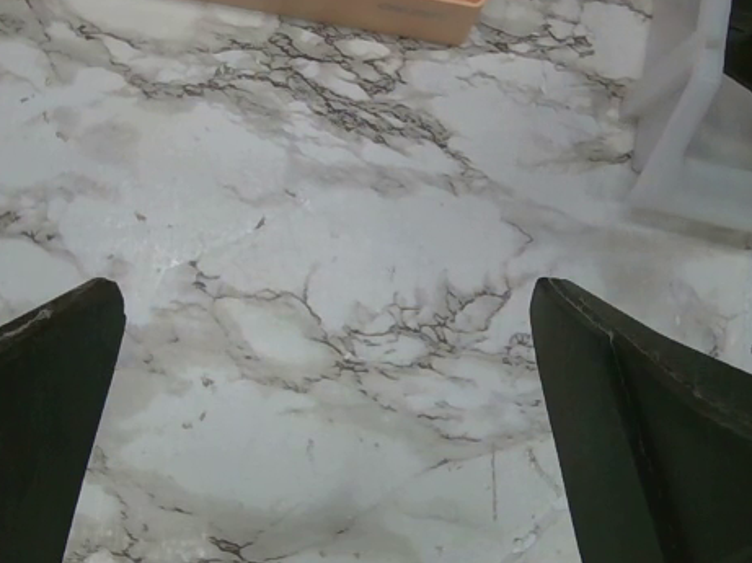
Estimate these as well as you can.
Query: lateral offset of the white bin near (729, 173) from the gripper fingers? Reply in plain English.
Result: For the fingers to line up with the white bin near (729, 173), the hand should shift 16.2 cm right.
Query: how far away is the white bin near (729, 173) from the camera in this shot
Reply in plain English.
Result: From the viewpoint of this photo, the white bin near (729, 173) is 29.7 cm away.
